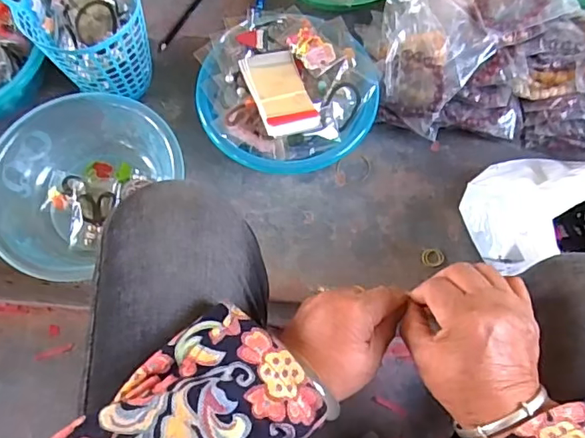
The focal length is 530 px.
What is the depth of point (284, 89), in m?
0.637
